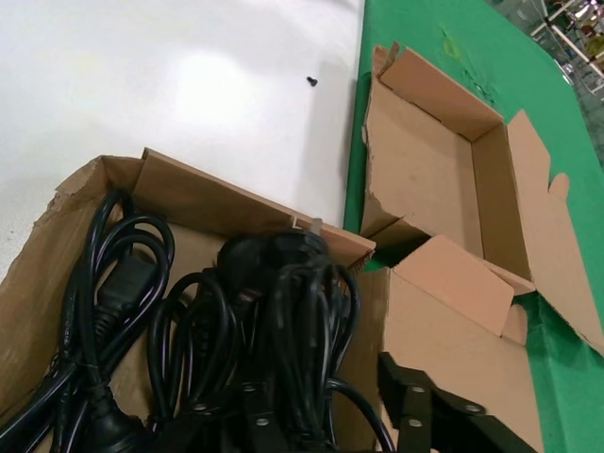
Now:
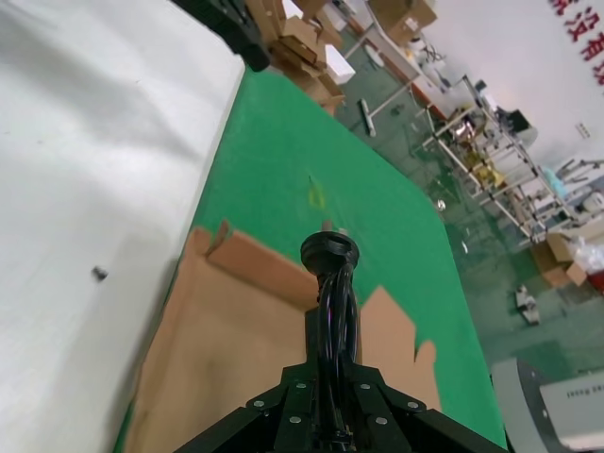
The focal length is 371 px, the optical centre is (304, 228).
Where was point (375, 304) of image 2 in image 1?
[517, 124]
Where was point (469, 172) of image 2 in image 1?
[590, 61]
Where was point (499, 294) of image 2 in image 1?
out of view
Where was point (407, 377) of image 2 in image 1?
[543, 197]
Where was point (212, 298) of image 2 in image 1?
[387, 109]
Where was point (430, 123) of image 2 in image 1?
[542, 6]
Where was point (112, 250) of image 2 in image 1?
[315, 68]
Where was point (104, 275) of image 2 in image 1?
[315, 82]
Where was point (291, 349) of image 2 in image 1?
[447, 156]
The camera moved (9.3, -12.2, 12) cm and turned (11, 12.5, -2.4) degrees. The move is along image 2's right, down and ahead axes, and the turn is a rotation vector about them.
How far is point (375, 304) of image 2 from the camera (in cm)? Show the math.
Match in image 1: (517, 124)
Lens distortion: small
With the camera's turn undone = (517, 124) rotated by (-11, -12.5, 2.4) degrees = (417, 210)
Shift in y = 210 - 304 = -94 px
Pixels from centre = 210 - 228 = -18 px
Depth = (focal length * move down - pixels from centre * move ahead) / shift = (371 * (-12.2) - (-18) * 12) / (-94) = (-4526.2 - (-216)) / (-94) = -4310.2 / (-94) = 45.9 cm
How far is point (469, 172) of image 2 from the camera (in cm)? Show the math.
Match in image 1: (590, 61)
Lens distortion: small
With the camera's turn undone = (590, 61) rotated by (-11, -12.5, 2.4) degrees = (471, 164)
Shift in y = 164 - 172 = -8 px, too small to triangulate
Depth ≈ 450.2 cm
